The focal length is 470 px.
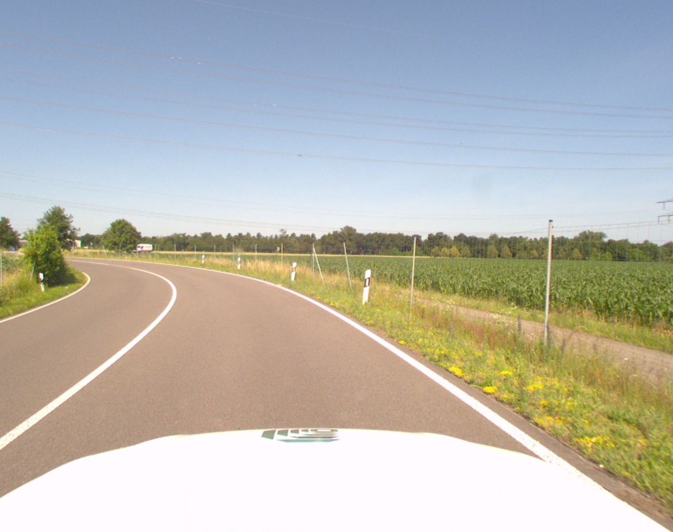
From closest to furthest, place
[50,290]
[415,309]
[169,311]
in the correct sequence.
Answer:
[415,309], [169,311], [50,290]

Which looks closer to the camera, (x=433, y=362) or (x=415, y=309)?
(x=433, y=362)

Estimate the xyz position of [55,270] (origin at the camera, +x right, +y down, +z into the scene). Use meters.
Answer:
(-13.76, 0.22, 21.69)

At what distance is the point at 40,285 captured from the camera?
18.6 metres

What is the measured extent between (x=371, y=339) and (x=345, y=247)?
8962 mm

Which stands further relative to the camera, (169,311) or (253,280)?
(253,280)

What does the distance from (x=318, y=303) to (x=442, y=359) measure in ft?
24.1

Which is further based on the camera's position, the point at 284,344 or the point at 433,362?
the point at 284,344

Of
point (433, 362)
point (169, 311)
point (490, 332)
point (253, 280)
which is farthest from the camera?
point (253, 280)

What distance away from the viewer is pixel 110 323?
35.1ft

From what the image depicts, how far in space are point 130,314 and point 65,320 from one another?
1572 mm

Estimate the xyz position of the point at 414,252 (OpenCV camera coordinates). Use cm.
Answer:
(191, -35, 1223)

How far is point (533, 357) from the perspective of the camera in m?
6.69

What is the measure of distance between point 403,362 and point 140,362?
3.76 m

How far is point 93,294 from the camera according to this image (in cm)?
1908

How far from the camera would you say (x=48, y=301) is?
54.3 ft

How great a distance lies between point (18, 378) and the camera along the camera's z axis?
593cm

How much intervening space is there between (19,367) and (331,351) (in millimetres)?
4539

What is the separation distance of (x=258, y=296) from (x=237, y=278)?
9.99 m

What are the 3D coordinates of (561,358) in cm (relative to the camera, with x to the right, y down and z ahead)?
(285, 117, 638)

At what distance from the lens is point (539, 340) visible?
673 cm

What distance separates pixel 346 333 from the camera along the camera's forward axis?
8.67m

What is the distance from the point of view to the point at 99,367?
6378 millimetres
